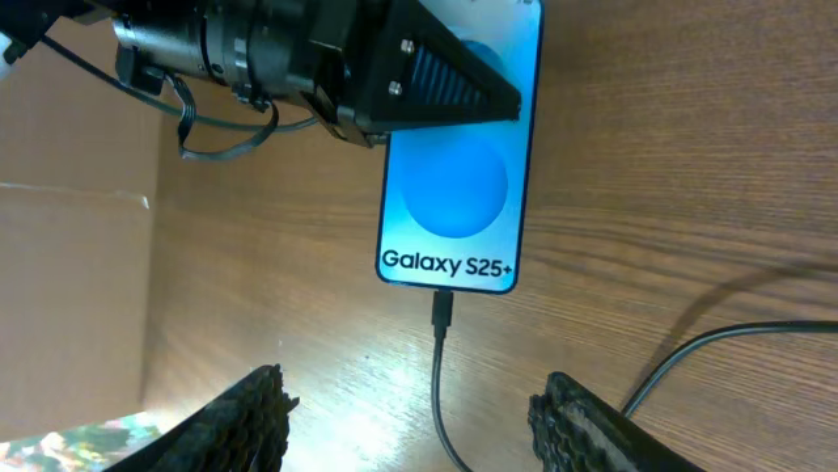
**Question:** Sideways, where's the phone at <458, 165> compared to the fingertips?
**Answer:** 22 millimeters to the right

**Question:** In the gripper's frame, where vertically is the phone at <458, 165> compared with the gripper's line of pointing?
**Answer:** 10 millimeters up

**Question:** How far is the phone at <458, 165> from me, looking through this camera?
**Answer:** about 229 millimeters

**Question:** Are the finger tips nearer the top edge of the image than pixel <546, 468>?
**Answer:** yes

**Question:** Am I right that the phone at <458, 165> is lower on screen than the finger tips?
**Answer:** no

